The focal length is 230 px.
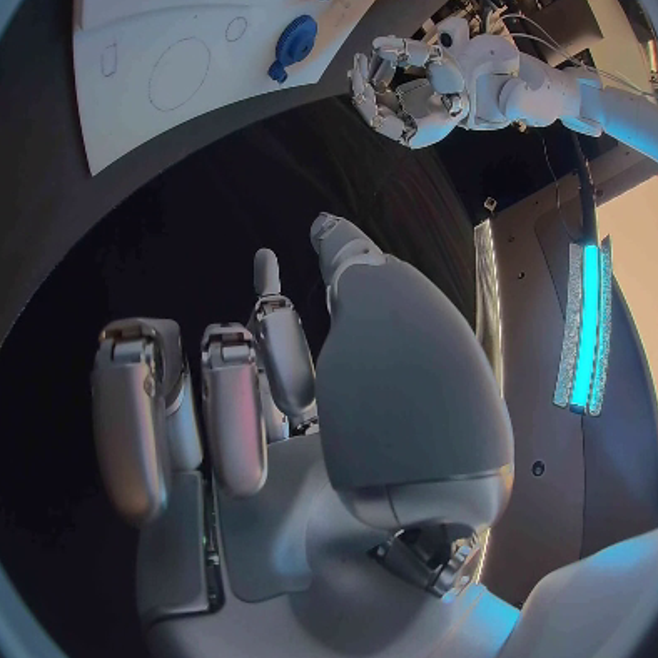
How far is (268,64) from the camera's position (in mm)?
188

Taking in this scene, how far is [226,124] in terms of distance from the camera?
0.224 m

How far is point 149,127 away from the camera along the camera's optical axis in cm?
13.2

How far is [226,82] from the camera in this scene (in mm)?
167

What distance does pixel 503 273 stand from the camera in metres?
2.064

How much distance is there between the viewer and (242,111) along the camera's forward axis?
0.778 feet

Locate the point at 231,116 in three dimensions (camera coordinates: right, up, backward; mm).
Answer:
(-131, 223, -225)

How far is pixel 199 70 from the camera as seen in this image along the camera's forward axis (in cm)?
12.8

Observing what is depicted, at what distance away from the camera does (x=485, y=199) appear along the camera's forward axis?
7.763ft

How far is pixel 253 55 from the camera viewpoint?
0.525ft
